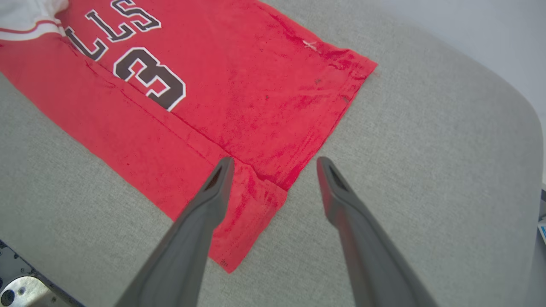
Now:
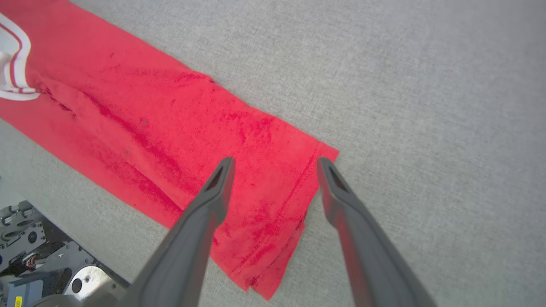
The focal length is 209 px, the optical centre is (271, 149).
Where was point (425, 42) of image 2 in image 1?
[380, 108]
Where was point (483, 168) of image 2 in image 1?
[412, 219]
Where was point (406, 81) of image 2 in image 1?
[362, 140]
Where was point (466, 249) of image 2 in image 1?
hidden
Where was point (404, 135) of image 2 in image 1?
[356, 187]
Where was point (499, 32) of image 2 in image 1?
[438, 107]
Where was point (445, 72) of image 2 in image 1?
[392, 137]
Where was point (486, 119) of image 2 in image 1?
[418, 179]
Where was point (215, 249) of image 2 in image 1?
hidden
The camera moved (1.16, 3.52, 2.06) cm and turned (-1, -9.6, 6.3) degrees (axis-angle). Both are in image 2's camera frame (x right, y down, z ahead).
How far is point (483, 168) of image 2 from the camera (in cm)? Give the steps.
Match in image 1: (412, 219)
Lens distortion: too large to triangulate
Depth ≈ 16.4 cm
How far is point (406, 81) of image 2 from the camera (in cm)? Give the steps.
Match in image 1: (362, 140)
Lens distortion: small
With the camera's turn undone = (362, 140) rotated by (1, 9.6, -6.3) degrees = (406, 122)
Disparity in y = 122 − 81 = 41 px
Pixels from centre = 122 − 149 = -27 px
Depth = (focal length × move down − pixels from centre × move ahead) / disparity = (209 × 3.52 − (-27) × 2.06) / 41 = (735.68 − (-55.62)) / 41 = 791.3 / 41 = 19.3 cm
